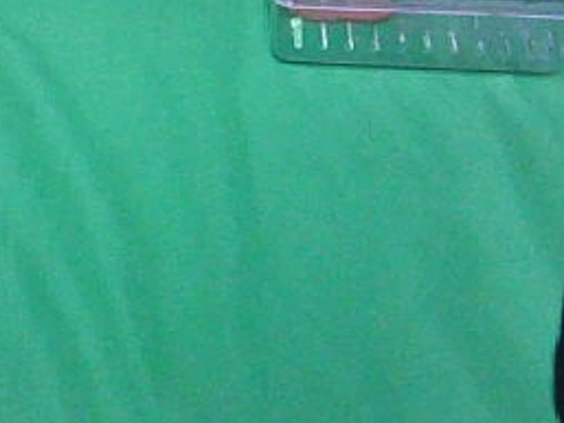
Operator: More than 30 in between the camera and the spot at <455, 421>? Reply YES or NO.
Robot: NO
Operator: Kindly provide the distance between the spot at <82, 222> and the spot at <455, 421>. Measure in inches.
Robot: 5.7 in
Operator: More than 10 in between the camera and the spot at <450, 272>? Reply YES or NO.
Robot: YES
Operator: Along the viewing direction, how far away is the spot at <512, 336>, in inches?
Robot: 16.1 in
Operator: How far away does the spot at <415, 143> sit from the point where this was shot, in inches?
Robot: 17.6 in
